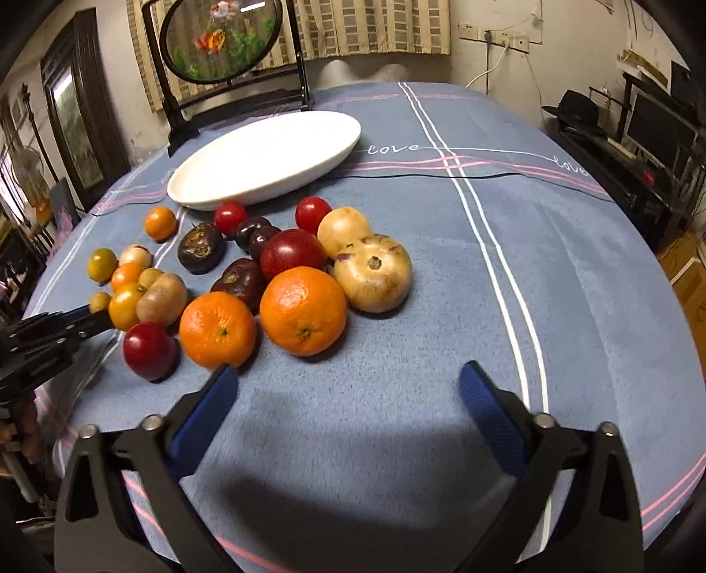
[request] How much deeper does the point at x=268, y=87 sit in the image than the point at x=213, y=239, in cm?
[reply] 74.1cm
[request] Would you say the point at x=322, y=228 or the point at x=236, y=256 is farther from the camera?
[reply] the point at x=236, y=256
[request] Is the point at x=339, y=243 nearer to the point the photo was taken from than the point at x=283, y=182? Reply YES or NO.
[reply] YES
